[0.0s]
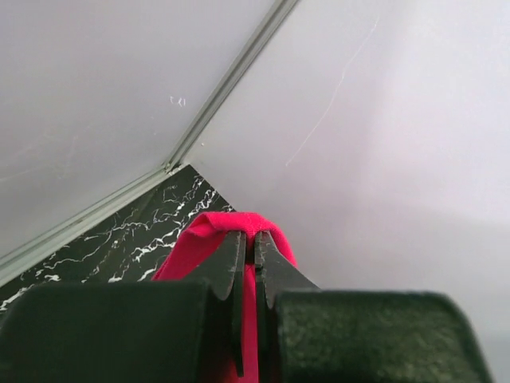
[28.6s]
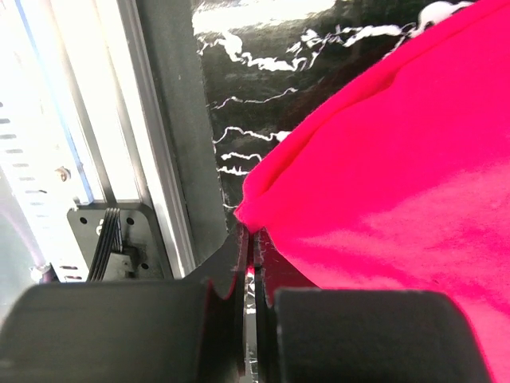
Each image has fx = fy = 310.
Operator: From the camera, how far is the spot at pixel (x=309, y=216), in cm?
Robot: From the lens, the spot at pixel (x=309, y=216) is about 15.9 cm away.
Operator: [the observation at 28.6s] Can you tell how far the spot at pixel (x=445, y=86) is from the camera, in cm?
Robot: The camera depth at the spot at pixel (x=445, y=86) is 13.6 cm.
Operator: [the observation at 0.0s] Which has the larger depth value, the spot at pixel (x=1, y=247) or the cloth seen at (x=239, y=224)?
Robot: In terms of distance to the camera, between the spot at pixel (x=1, y=247) and the cloth seen at (x=239, y=224) the larger belongs to the spot at pixel (x=1, y=247).
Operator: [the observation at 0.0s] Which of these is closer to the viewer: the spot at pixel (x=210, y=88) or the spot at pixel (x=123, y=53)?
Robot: Looking at the spot at pixel (x=210, y=88) and the spot at pixel (x=123, y=53), the camera sits closer to the spot at pixel (x=123, y=53).
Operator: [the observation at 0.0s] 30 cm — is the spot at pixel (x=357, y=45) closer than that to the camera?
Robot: No.
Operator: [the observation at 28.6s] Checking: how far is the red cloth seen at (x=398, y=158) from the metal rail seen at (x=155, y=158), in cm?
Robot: The distance from the red cloth seen at (x=398, y=158) to the metal rail seen at (x=155, y=158) is 14.7 cm.
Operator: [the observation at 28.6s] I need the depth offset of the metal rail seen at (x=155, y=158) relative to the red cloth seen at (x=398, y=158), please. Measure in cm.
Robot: Compared with the red cloth seen at (x=398, y=158), the metal rail seen at (x=155, y=158) is farther from the lens by 5.7 cm.
